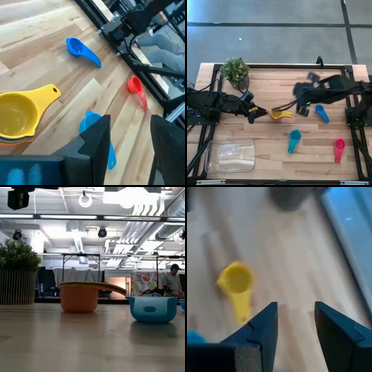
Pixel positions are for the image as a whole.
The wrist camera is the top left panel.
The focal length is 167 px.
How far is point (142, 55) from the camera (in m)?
0.785
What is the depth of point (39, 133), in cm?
32.5
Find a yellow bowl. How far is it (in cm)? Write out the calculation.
Location: (11, 115)
Edges: (17, 91), (25, 137)
Apparent size = √((25 − 17)² + (137 − 91)²) = 47 px
Physical size ≈ 7.4 cm
Depth = focal length × physical size ÷ apparent size = 167 × 7.4 ÷ 47 = 26.3 cm
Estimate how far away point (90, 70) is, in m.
0.502
